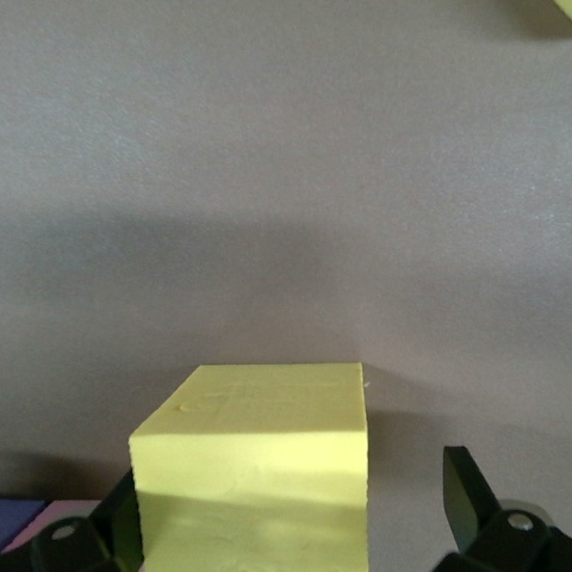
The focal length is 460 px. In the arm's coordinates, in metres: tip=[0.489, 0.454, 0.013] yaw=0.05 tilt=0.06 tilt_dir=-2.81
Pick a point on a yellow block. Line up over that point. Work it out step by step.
Yellow block: at (259, 464)
Spot straight below the gripper: (307, 455)
Offset right in the picture ≈ -0.006 m
Offset up in the picture ≈ 0.023 m
Picture right, in the arm's axes = (cos(yaw), sin(yaw)) = (cos(0.05), sin(0.05)) = (0.999, 0.050)
Picture up, in the arm's axes = (-sin(yaw), cos(yaw)) = (-0.050, 0.999)
Move = offset right × picture right + offset up × picture up = -0.006 × (0.999, 0.050) + 0.023 × (-0.050, 0.999) = (-0.007, 0.023) m
Goal = tip + move = (0.489, 0.454) + (-0.007, 0.023) = (0.482, 0.477) m
Length of the move = √((-0.007)² + 0.023²) = 0.024 m
Lined up already (within 0.02 m)? 0.024 ≥ 0.02, so no
